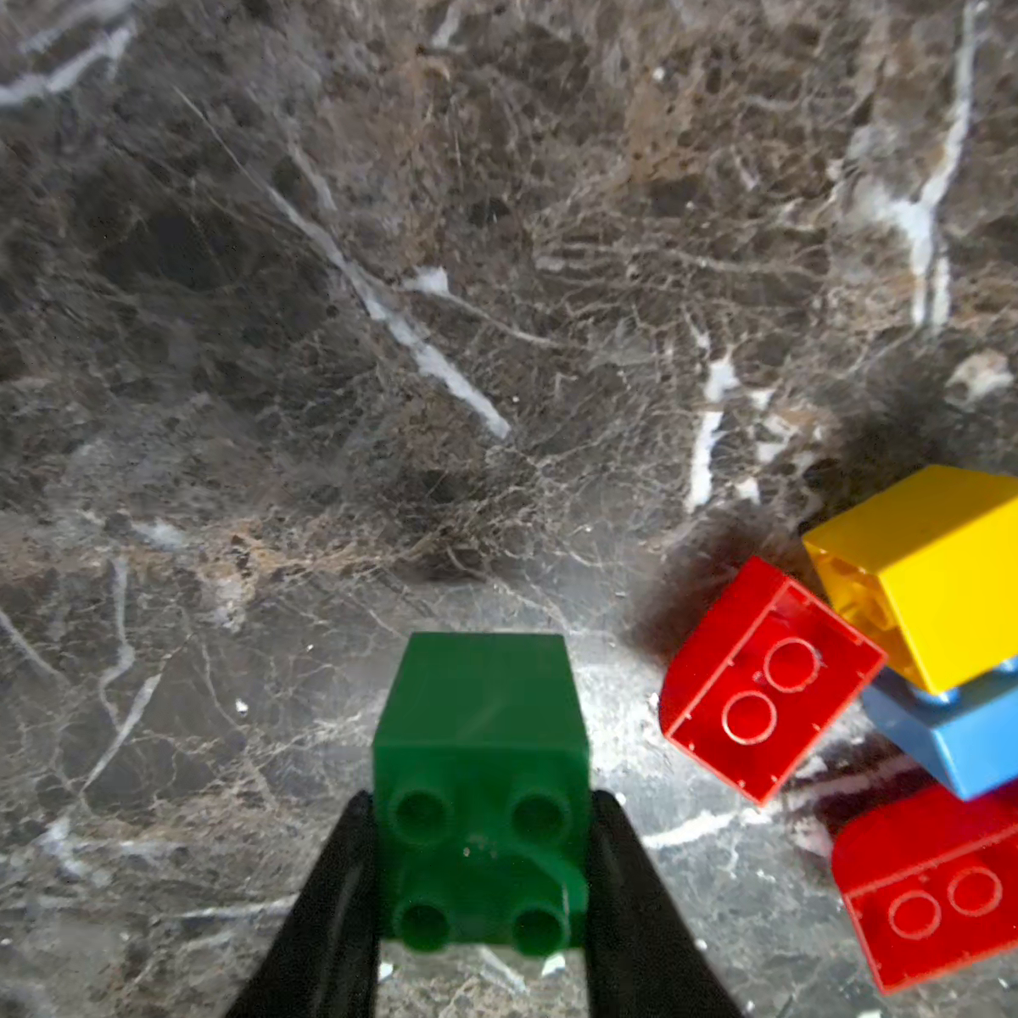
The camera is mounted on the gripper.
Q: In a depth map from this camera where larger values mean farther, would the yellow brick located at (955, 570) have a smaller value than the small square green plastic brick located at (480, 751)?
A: No
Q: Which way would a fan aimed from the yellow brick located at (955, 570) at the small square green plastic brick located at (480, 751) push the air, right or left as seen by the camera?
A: Left
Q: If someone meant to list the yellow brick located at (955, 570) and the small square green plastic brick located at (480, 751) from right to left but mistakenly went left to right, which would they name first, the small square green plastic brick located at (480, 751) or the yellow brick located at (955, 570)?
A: The small square green plastic brick
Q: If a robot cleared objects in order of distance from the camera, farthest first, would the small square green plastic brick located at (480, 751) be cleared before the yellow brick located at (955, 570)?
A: No
